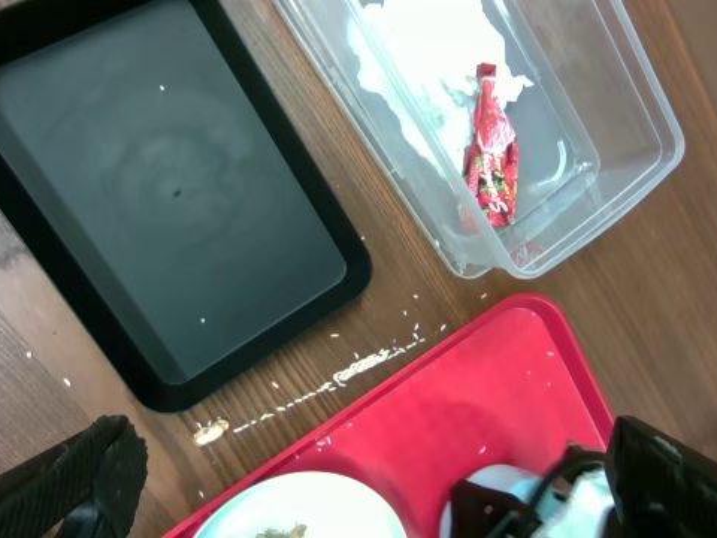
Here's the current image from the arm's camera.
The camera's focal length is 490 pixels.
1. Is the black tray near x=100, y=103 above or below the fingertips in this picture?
Above
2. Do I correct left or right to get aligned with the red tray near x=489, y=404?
Right
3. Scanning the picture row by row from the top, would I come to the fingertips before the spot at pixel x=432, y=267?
No
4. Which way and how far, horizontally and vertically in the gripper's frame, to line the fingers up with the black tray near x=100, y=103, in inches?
7.7 inches to the left, 1.1 inches up
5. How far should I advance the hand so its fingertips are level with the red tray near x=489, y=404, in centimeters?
26.8 centimeters
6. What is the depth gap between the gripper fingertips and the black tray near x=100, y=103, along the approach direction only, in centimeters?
28.9 centimeters
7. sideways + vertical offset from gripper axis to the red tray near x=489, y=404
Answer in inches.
4.1 inches to the right, 9.0 inches down
